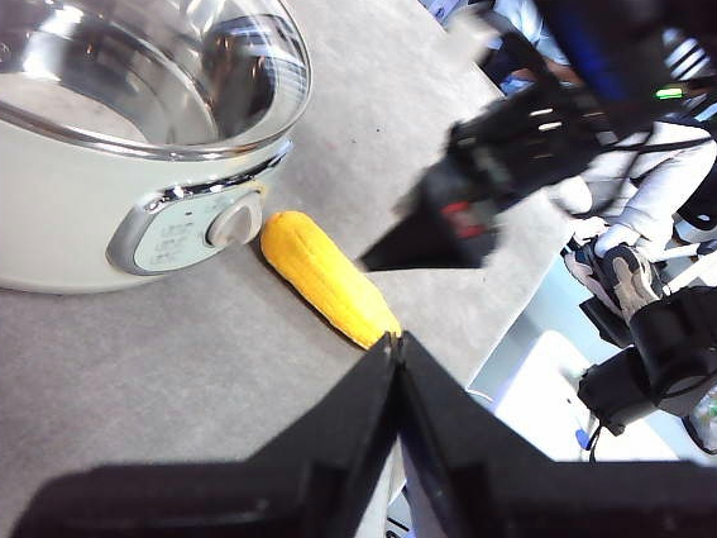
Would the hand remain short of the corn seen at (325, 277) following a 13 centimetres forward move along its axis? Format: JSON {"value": true}
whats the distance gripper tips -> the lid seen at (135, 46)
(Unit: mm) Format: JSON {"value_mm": 367}
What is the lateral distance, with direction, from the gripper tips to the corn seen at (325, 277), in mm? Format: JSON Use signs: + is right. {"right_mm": -53}
